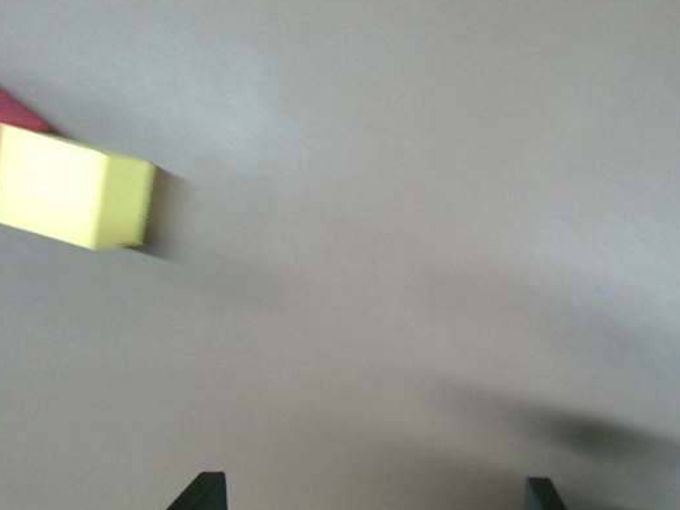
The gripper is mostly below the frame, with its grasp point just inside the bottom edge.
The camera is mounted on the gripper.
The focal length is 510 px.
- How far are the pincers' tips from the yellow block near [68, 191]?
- Approximately 11.1 inches.
